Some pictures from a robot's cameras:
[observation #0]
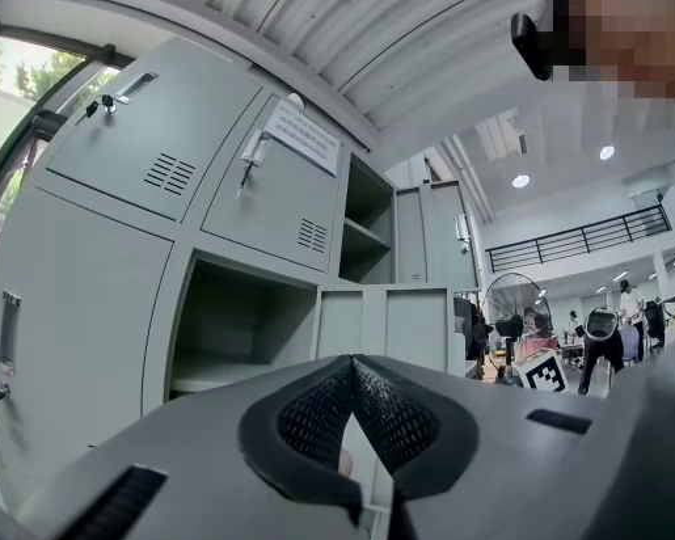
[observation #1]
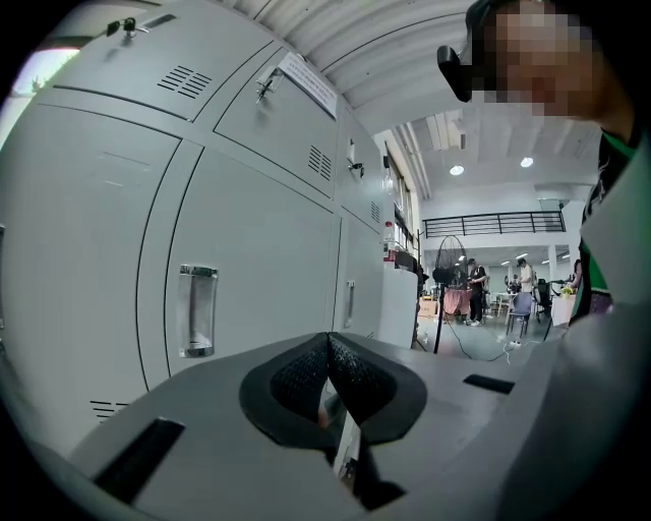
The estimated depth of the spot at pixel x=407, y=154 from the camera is 373.2 centimetres.
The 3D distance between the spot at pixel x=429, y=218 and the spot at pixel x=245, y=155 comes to 690.1 centimetres.
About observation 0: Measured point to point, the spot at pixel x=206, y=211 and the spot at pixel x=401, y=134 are 156.9 centimetres apart.
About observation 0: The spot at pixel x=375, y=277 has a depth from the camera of 74.8 centimetres.
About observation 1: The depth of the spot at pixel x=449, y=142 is 308.6 centimetres.
